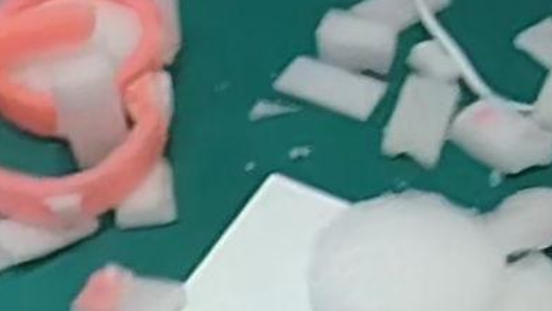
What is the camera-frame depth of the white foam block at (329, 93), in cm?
57.6
